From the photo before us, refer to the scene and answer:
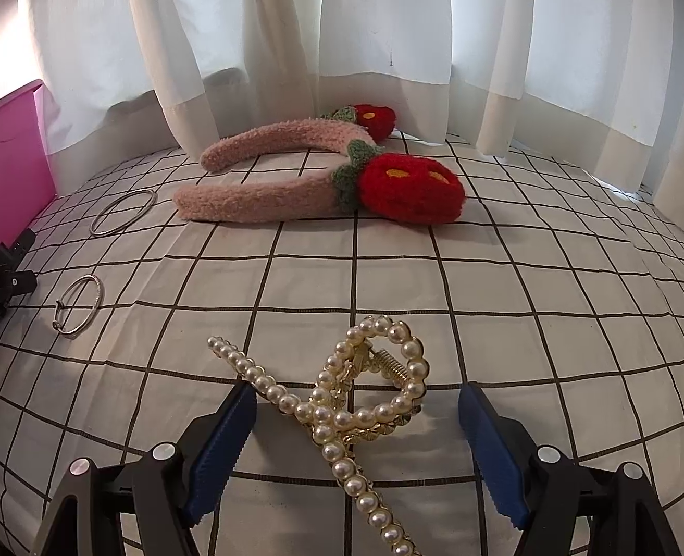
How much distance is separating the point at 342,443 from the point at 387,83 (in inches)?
11.86

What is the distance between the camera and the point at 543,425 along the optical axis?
0.10m

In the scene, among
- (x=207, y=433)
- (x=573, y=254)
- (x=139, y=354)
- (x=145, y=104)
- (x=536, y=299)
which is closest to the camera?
(x=207, y=433)

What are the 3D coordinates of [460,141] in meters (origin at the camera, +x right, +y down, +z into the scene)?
(0.124, -0.149, 0.307)

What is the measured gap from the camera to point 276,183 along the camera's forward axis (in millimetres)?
189

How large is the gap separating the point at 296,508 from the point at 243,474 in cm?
2.2

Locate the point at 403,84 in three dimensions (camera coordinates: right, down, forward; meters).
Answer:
(0.054, -0.183, 0.257)

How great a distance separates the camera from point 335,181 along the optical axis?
189 mm

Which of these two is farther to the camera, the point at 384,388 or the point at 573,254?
the point at 573,254

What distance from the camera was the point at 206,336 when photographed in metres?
0.13

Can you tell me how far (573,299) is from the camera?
0.15m

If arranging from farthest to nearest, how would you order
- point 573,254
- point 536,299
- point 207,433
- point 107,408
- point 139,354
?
point 573,254 → point 536,299 → point 139,354 → point 107,408 → point 207,433

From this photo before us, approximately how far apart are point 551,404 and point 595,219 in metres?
0.20

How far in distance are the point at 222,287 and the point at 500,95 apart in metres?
0.28

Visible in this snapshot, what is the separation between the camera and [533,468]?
5.9 centimetres

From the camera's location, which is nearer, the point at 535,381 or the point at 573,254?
the point at 535,381

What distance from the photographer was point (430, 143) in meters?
0.30

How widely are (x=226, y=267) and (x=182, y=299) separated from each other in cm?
3.0

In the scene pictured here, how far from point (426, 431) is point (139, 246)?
208 mm

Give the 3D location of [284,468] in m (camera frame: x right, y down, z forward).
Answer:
(-0.021, 0.064, 0.094)

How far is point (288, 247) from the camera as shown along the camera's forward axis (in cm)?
17.8

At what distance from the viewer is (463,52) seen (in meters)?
0.26

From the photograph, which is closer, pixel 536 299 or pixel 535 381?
pixel 535 381
